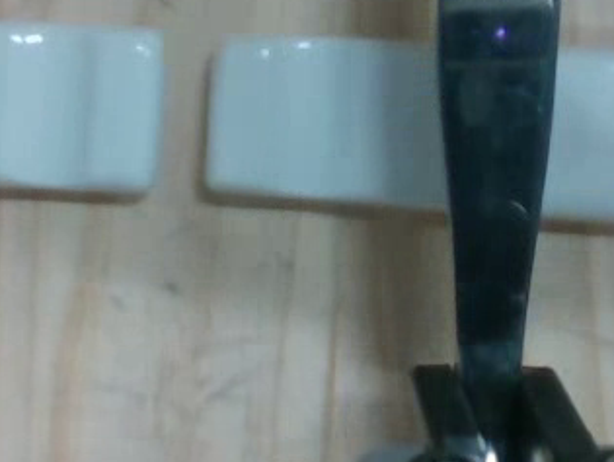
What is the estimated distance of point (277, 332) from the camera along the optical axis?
9.76 inches

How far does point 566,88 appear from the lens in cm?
23.9

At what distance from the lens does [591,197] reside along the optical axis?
241mm

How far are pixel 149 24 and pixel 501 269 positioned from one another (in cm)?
10.5

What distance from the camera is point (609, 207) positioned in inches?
9.48

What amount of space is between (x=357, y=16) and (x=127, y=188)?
6.0 centimetres

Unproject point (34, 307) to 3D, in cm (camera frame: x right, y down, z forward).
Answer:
(-5.8, 1.6, 25.0)

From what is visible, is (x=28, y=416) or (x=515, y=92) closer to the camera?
(x=515, y=92)

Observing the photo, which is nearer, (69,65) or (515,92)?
(515,92)

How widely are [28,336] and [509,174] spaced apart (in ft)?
0.393

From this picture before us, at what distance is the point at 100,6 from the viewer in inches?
9.76

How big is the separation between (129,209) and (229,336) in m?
0.034

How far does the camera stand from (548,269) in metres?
0.245

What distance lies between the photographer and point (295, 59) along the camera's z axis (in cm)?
24.3

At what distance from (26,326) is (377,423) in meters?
0.077

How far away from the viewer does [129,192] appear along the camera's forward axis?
0.809 feet

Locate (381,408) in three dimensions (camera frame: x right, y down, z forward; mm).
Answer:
(15, 37, 247)

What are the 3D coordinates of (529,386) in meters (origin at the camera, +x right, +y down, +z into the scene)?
(0.033, 0.023, 0.174)

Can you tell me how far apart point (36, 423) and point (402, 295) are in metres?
0.082

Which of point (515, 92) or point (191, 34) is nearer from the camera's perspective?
point (515, 92)

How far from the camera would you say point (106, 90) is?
24.4 centimetres
